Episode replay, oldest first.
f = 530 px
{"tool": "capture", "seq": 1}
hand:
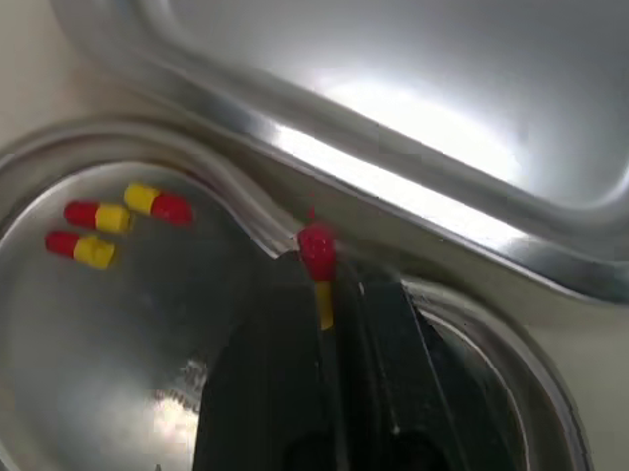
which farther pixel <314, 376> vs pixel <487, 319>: pixel <487, 319>
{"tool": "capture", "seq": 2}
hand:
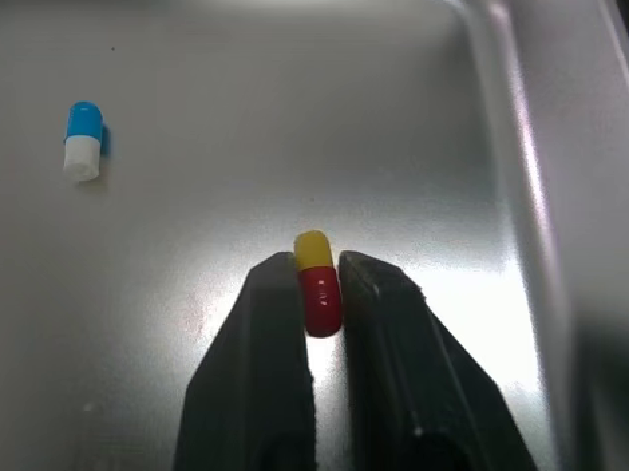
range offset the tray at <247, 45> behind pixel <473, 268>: 2.6 centimeters
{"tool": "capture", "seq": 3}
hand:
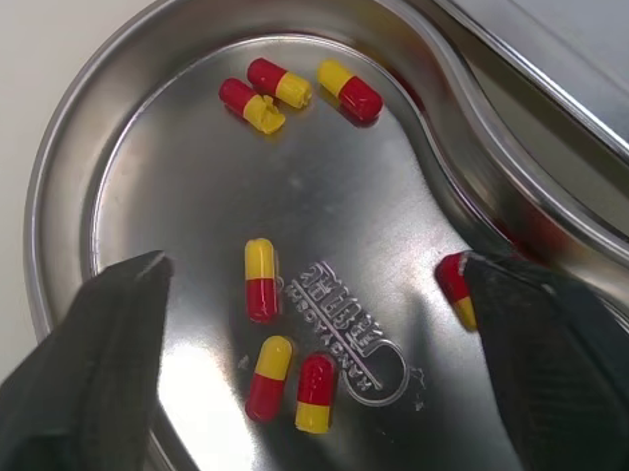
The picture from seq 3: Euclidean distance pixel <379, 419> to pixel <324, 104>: 8.4 centimeters
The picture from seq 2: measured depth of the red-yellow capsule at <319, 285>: 9.6 centimeters
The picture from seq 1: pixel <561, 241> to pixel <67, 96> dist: 15.2 centimeters
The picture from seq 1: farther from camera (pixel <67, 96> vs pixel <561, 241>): pixel <67, 96>
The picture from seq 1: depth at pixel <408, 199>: 13.4 centimeters
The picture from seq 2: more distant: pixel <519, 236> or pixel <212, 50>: pixel <212, 50>
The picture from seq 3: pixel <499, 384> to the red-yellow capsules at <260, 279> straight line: 6.2 centimeters
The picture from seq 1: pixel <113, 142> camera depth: 14.2 centimeters
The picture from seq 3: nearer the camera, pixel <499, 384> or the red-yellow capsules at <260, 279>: pixel <499, 384>
